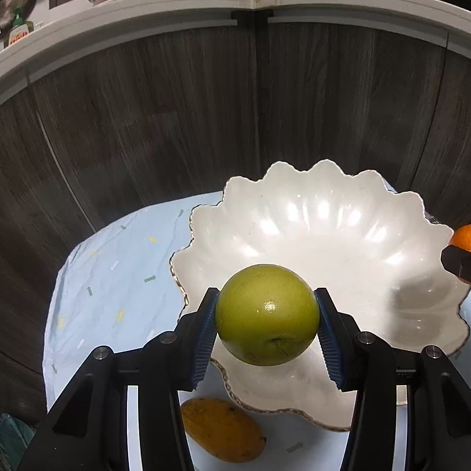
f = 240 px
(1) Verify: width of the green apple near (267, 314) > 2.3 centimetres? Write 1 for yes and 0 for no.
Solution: 1
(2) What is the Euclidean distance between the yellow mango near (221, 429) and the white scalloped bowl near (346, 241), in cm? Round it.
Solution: 24
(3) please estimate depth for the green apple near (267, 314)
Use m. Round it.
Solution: 0.08
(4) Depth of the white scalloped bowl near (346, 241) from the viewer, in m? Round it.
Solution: 0.28
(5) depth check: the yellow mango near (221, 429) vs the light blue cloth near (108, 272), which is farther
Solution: light blue cloth
